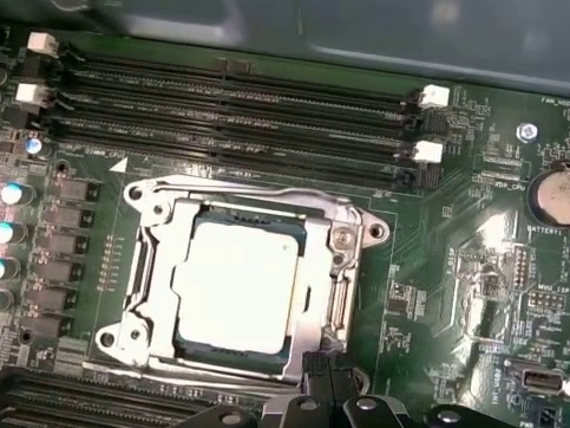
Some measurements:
Input: What's the length of the vector from the coin battery seen at <558, 193> to the cpu cover seen at <332, 260>?
Output: 3.4 inches
Input: Where along the depth axis is the spot at <242, 266>, counting from the camera?
Output: 6.7 inches
Input: depth of the cpu cover seen at <332, 260>
Output: 6.7 inches
Input: camera to the coin battery seen at <558, 193> distance pls
Output: 6.6 inches
Input: When you look at this picture and think about how far things are from the camera, which would you say is nearer, the spot at <157, 383> or the spot at <454, 38>?
Output: The spot at <454, 38>
Input: Give the depth of the spot at <377, 414> relative to the camera.
Output: 4.5 inches
Input: From the camera, how far is the spot at <473, 277>?
Output: 6.8 inches
Input: Estimate depth: the spot at <341, 78>.
Output: 7.1 inches
